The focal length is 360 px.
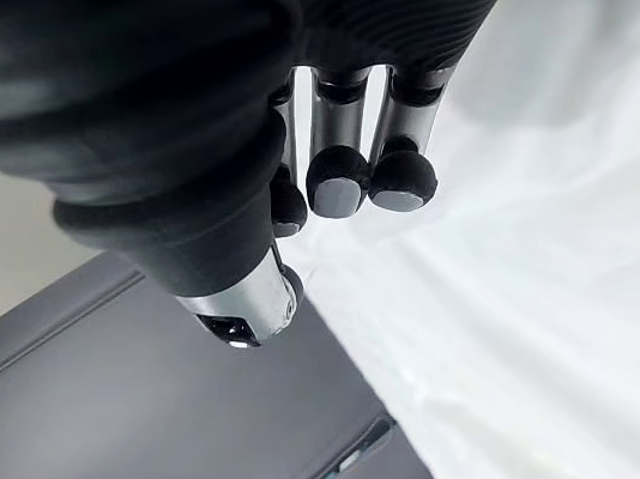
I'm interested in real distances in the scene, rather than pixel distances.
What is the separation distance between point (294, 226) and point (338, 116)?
0.042m

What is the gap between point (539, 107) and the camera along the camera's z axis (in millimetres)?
171

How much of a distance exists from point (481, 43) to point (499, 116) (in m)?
0.036

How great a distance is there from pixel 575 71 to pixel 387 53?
0.117m

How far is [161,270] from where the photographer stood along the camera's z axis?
0.218 feet

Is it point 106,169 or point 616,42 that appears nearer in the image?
point 106,169

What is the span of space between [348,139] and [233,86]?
88mm

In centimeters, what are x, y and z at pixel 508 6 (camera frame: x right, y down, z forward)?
(8.0, -10.0, 16.1)

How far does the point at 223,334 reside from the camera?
97 mm

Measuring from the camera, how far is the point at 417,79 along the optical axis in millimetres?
105

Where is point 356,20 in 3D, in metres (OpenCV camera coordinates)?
(0.007, -0.042, 0.070)

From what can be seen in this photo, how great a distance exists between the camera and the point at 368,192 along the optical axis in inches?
5.17

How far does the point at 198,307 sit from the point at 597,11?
0.173 meters

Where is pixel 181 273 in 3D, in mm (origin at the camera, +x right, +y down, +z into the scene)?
(-27, 7, 67)

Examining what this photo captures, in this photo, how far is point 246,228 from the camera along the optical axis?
0.221 ft

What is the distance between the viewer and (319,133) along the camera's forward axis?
0.439ft

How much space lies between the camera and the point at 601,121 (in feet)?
0.515

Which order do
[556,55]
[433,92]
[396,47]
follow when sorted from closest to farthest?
[396,47], [433,92], [556,55]

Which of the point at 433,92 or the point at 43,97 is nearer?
the point at 43,97

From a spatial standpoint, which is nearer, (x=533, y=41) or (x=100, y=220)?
(x=100, y=220)

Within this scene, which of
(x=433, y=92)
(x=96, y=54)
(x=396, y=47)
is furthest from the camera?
(x=433, y=92)

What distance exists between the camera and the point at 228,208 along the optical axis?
0.060 m

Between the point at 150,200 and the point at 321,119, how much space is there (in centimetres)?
8.7
